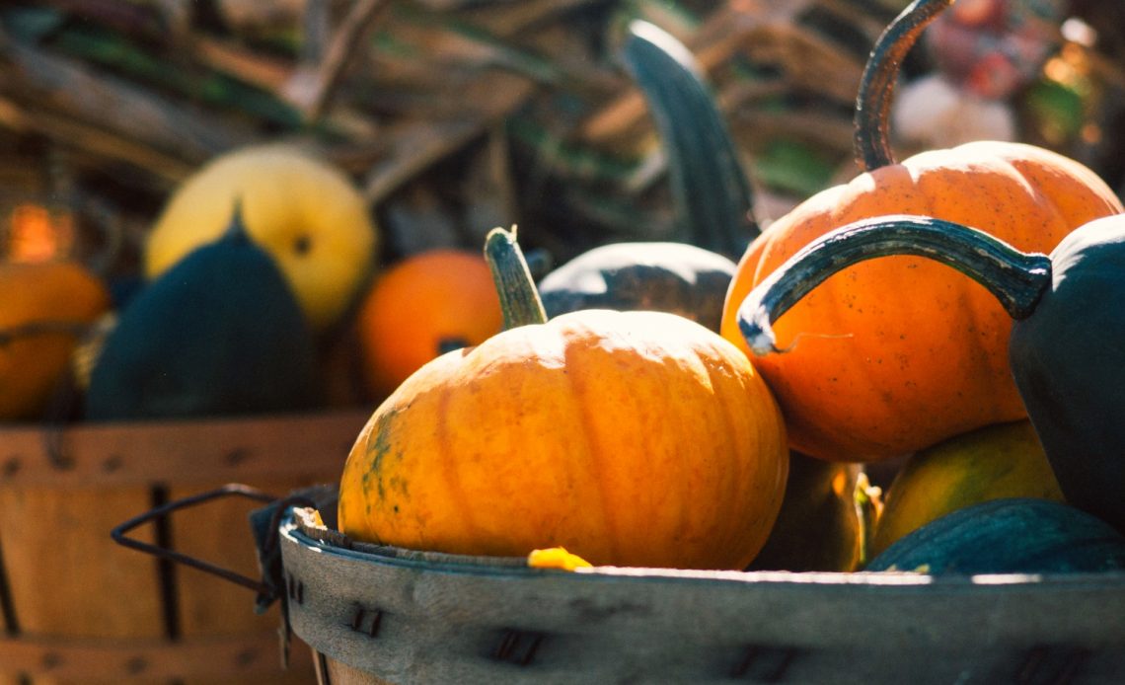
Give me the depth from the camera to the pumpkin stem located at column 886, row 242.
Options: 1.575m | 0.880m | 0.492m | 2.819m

0.492m

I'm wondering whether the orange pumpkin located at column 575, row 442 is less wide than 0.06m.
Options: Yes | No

No

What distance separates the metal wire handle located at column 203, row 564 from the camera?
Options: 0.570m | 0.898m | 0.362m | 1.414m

0.570m

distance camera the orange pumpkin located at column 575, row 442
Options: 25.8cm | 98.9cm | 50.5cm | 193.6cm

50.5cm

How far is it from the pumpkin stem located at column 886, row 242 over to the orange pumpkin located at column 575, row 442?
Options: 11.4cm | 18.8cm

11.4cm

